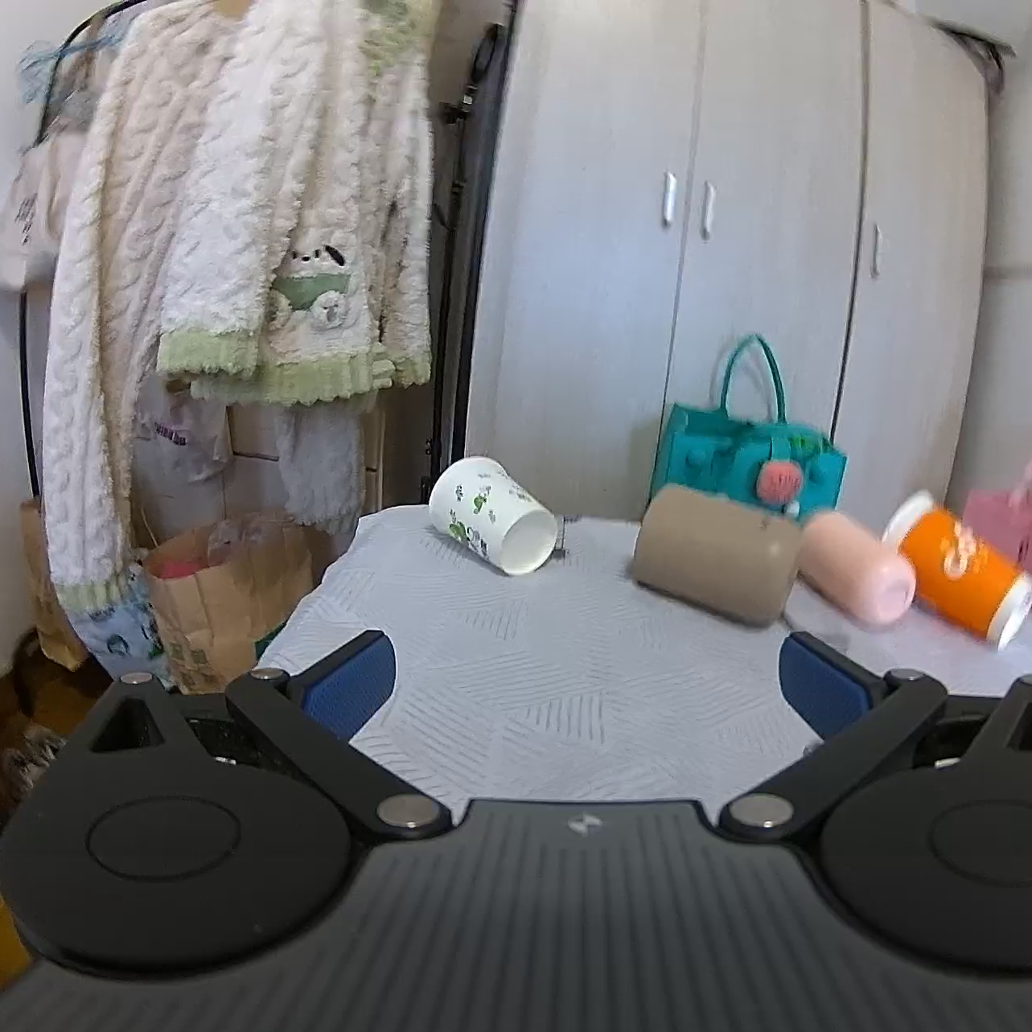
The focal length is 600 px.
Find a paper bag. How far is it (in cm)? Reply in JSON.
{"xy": [213, 615], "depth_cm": 82.7}
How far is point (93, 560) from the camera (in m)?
0.628
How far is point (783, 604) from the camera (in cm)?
39.2
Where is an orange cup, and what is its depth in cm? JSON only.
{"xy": [968, 582], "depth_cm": 40.5}
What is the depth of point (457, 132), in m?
1.149
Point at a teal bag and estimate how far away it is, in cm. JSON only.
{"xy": [709, 451], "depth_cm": 88.9}
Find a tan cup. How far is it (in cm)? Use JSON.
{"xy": [714, 553], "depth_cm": 38.8}
